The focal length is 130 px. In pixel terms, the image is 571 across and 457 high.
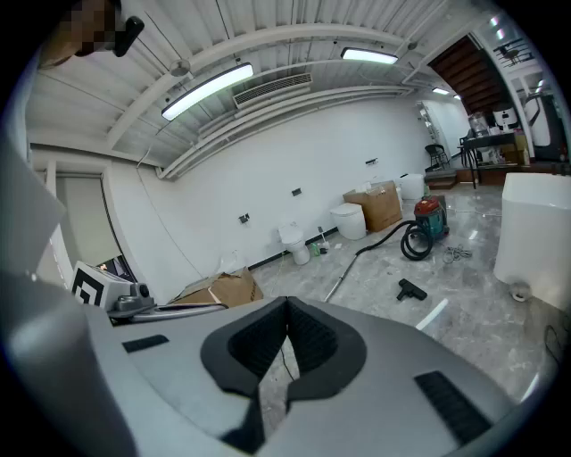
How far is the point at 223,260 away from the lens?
7.843 ft

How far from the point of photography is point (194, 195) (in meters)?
2.427

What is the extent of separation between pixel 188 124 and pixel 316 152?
2.360 metres

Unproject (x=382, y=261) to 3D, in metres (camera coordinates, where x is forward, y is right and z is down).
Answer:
(1.253, 1.014, 0.339)

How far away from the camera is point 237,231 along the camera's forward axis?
2.617m

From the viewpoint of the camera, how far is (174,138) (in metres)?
1.638

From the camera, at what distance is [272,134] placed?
2.296m

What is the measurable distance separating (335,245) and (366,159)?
1.995 metres

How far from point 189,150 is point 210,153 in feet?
1.504

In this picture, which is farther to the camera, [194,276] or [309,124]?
[309,124]

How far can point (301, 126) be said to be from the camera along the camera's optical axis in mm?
2283

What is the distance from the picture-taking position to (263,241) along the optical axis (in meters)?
2.687

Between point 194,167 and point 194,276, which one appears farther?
point 194,167

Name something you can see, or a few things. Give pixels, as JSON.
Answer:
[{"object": "nozzle", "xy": [409, 290]}]

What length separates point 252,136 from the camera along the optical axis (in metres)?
2.287

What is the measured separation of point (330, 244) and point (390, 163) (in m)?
2.387

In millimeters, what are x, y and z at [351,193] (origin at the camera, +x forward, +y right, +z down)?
(2210, 1138, -640)

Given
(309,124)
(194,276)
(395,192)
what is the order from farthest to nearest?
1. (309,124)
2. (194,276)
3. (395,192)
